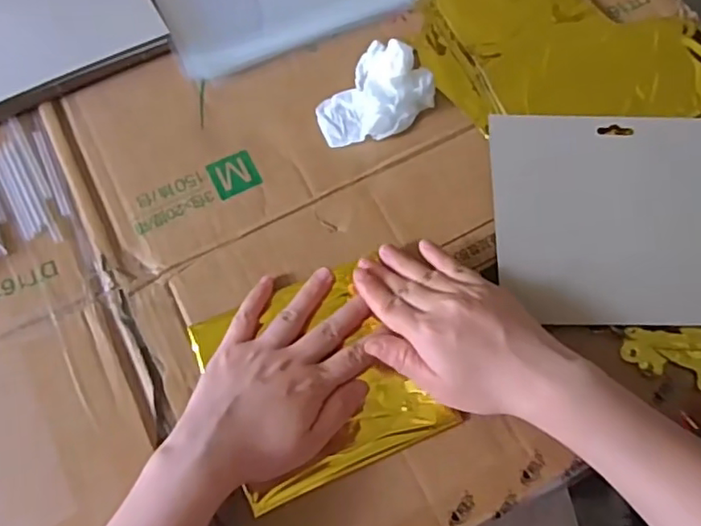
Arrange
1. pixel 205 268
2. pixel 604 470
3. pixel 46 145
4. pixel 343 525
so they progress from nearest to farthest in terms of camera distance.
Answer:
pixel 604 470 → pixel 343 525 → pixel 205 268 → pixel 46 145

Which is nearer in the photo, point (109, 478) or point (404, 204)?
point (109, 478)

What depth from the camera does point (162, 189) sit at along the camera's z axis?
48.0cm

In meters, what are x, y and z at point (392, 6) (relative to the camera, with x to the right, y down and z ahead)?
(0.036, -0.220, 0.540)

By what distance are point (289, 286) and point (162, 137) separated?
0.526 feet

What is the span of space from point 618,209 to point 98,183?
38.6cm

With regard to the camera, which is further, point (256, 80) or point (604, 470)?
point (256, 80)

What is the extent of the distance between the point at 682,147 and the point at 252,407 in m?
0.368

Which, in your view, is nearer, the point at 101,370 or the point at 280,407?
the point at 280,407

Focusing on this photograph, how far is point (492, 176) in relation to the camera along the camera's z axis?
0.467m

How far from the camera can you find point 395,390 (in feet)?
1.373

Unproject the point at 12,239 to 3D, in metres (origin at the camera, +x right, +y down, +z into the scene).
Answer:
(-0.242, -0.017, 0.468)

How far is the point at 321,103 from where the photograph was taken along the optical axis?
49.6 centimetres

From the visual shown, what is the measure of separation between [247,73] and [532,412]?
34.5 centimetres

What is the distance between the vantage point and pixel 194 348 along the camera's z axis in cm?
43.4

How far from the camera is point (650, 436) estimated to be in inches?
13.66

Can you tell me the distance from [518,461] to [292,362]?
15.8 cm

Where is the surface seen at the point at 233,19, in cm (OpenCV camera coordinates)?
(-9.7, -20.4, 53.6)

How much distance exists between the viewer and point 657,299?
43.1 cm

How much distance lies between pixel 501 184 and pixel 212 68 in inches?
9.88

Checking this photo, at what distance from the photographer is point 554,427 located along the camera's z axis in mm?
362

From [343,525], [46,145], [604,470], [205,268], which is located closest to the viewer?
[604,470]

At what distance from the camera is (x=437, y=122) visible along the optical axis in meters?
0.495
